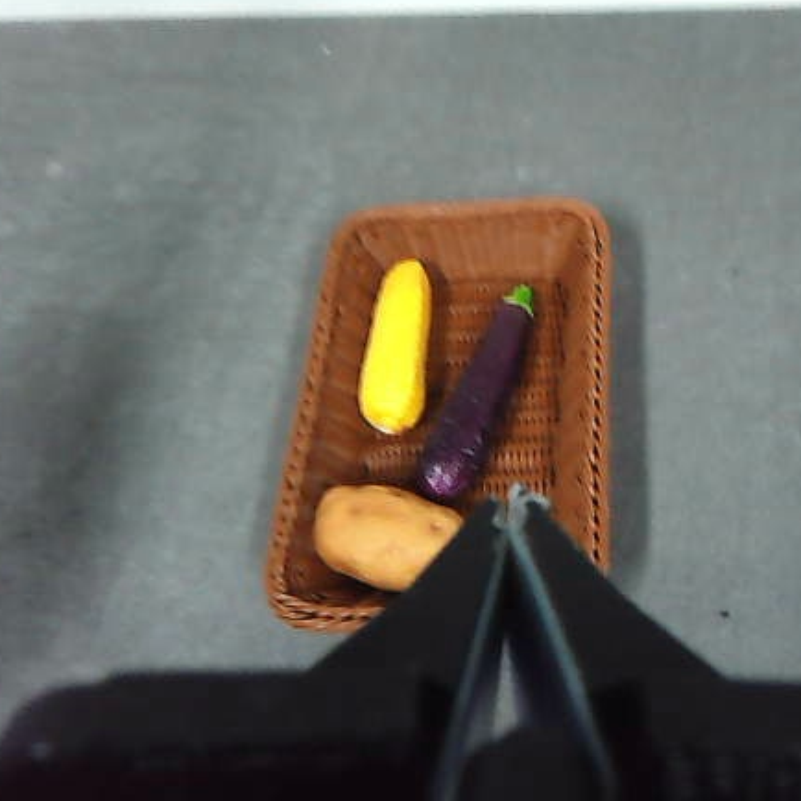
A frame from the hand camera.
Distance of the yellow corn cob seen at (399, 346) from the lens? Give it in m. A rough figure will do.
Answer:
around 0.54 m
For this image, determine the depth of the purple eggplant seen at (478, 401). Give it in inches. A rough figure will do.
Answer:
around 20 in
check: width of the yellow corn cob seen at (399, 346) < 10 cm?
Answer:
yes
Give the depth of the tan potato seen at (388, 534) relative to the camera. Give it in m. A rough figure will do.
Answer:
around 0.46 m
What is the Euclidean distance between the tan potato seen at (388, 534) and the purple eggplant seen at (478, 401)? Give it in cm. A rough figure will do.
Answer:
around 10 cm
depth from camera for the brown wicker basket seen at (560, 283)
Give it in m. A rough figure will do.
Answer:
around 0.60 m
